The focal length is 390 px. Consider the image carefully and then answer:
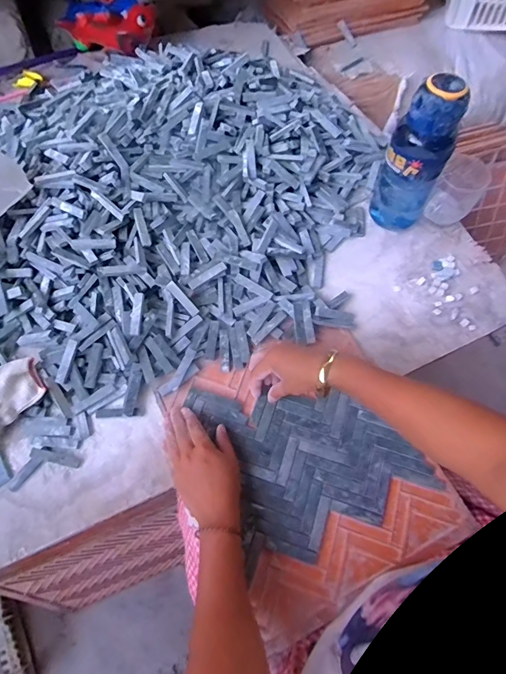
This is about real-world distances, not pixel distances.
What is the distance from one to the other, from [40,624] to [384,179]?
40.58 inches

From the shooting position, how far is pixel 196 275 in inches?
24.29

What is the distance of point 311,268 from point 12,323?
480 mm

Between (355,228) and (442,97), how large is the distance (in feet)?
0.717

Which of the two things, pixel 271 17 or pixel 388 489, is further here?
pixel 271 17

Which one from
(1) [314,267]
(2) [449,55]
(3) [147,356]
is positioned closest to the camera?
(3) [147,356]

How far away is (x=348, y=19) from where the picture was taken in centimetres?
93.2

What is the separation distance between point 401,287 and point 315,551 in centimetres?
40.1

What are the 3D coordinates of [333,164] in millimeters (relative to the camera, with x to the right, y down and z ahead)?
(139, -299, 686)

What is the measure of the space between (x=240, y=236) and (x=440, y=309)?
0.331m

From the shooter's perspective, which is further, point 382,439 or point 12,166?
point 12,166

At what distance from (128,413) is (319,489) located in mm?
280

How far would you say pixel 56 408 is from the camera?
56.1cm

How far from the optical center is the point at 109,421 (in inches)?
22.08

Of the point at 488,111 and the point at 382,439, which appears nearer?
the point at 382,439

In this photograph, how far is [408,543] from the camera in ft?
1.549

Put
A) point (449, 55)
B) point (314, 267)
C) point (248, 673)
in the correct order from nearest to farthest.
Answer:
point (248, 673)
point (314, 267)
point (449, 55)

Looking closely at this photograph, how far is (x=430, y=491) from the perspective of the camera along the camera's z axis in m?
0.494

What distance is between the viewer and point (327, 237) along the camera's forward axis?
0.661 meters

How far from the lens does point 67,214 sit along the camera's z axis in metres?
0.614

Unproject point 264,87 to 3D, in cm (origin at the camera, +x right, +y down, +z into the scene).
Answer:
(2.0, -44.8, 70.8)

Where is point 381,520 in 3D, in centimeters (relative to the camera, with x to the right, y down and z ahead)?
(15.7, 22.5, 48.2)

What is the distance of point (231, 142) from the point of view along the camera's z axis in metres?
0.668
